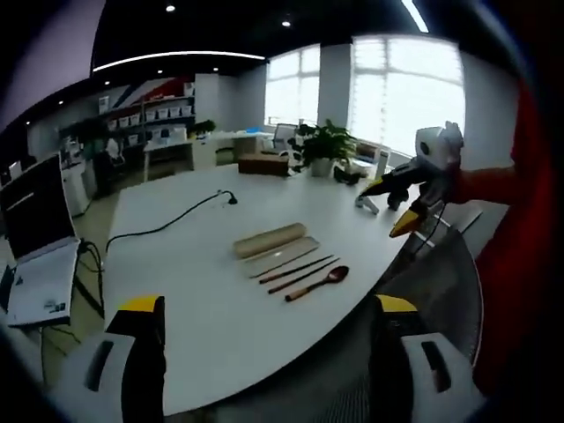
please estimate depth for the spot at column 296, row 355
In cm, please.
About 26.3 centimeters

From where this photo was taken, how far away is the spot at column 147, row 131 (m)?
About 3.995 meters

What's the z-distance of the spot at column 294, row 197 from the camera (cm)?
About 84.4 centimeters

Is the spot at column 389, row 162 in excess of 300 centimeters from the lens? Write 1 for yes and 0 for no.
0

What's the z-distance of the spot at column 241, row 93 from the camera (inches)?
About 189.4 inches

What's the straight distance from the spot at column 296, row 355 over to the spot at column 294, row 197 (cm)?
About 66.8 centimeters

